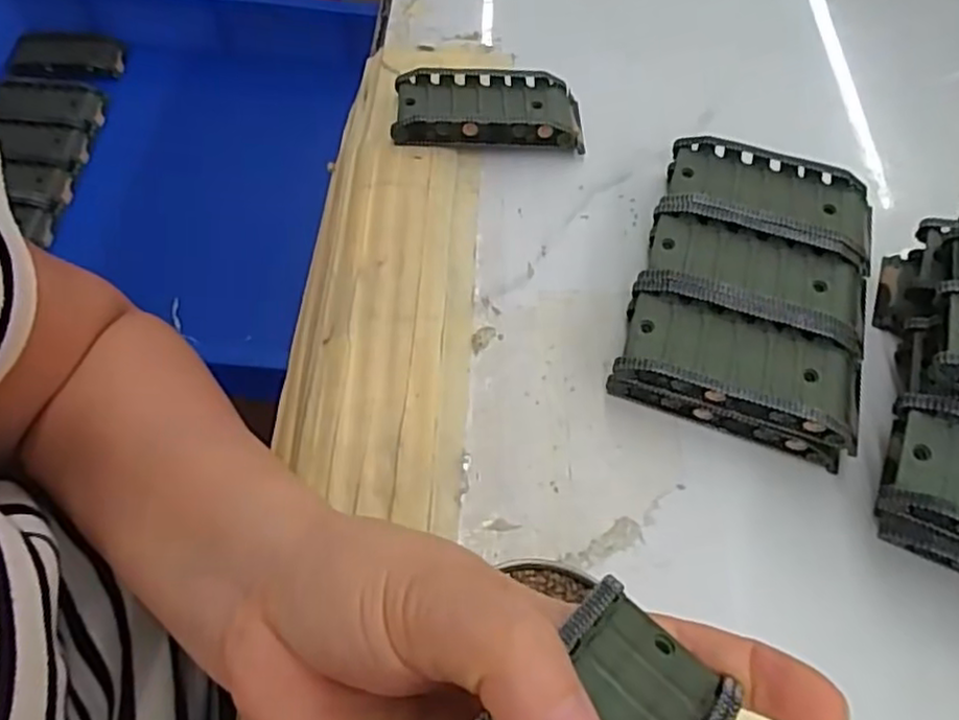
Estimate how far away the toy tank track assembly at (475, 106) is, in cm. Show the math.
Edges: (397, 106), (580, 115)
True size ≈ 9.6 cm
Apparent size = √((580 - 397)² + (115 - 106)²) = 183 px
Focal length ≈ 700 px
Distance from the camera = focal length × true size / apparent size = 700 × 9.6 / 183 = 36.7 cm
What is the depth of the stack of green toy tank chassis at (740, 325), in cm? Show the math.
Edges: (800, 158), (728, 433)
True size ≈ 12.6 cm
Apparent size = √((800 - 728)² + (433 - 158)²) = 284 px
Distance from the camera = focal length × true size / apparent size = 700 × 12.6 / 284 = 31.1 cm
